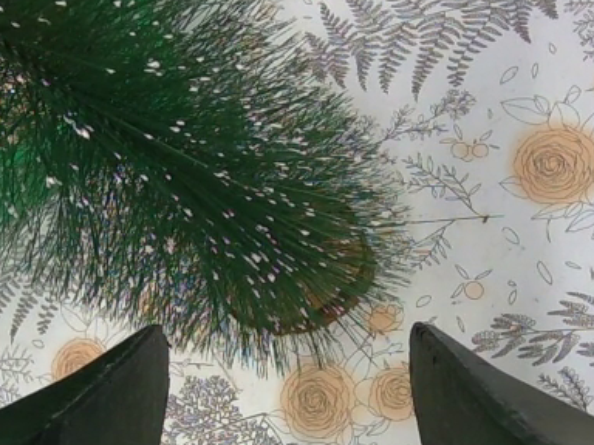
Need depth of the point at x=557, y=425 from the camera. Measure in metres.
0.083 metres.

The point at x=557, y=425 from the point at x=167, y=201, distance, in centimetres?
12.0 centimetres.

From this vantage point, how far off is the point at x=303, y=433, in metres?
0.307 metres.

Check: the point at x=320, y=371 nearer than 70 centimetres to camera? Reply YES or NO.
YES.

